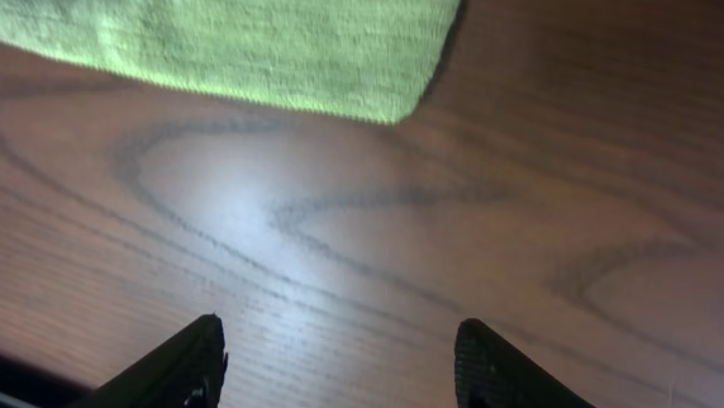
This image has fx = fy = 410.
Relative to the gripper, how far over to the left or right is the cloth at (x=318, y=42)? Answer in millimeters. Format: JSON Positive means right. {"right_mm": -10}
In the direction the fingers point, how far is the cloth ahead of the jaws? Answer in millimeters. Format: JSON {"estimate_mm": 126}
